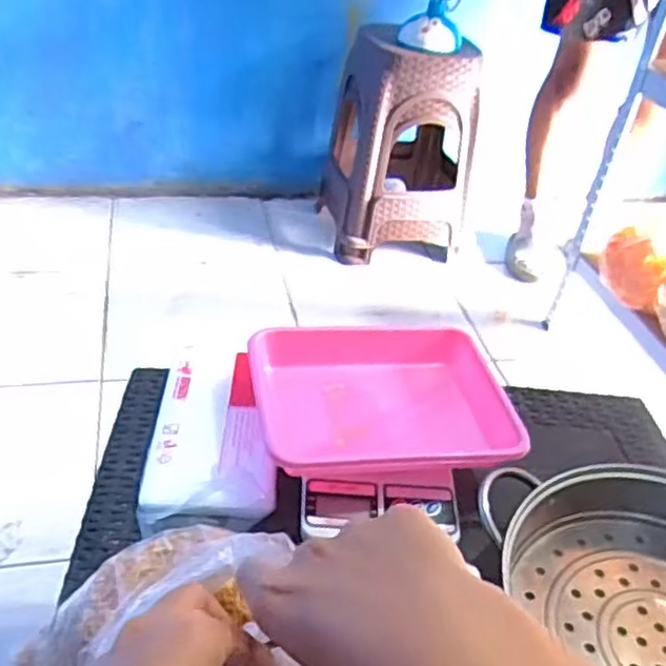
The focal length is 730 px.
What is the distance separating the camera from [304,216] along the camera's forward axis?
2104 millimetres

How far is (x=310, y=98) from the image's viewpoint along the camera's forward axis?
2038 millimetres

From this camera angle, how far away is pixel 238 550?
0.37 m

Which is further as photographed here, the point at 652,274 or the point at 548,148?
the point at 548,148

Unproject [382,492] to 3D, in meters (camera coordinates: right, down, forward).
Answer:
(0.041, 0.133, 0.602)

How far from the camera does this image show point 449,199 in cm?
183.7

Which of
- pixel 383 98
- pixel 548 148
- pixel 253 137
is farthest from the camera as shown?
pixel 253 137

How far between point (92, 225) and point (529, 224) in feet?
3.80

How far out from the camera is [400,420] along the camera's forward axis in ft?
2.14

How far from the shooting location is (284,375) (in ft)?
2.23

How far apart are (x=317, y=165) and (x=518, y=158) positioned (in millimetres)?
585

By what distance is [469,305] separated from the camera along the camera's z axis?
1796 millimetres

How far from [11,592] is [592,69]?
1548 mm

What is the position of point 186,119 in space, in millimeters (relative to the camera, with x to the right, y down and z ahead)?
(-401, -586, 2004)

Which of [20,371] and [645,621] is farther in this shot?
[20,371]

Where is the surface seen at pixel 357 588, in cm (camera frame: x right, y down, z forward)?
(0.8, 8.7, 24.7)

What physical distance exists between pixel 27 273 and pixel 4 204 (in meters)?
0.35

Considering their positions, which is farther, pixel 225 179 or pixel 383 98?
pixel 225 179

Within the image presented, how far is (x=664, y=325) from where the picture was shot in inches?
50.56

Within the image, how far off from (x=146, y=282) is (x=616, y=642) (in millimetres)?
1411

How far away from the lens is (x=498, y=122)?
2.13 meters

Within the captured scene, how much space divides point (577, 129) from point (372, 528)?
5.524 feet

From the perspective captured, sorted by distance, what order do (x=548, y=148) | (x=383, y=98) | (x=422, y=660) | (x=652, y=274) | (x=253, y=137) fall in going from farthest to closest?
(x=253, y=137)
(x=548, y=148)
(x=383, y=98)
(x=652, y=274)
(x=422, y=660)
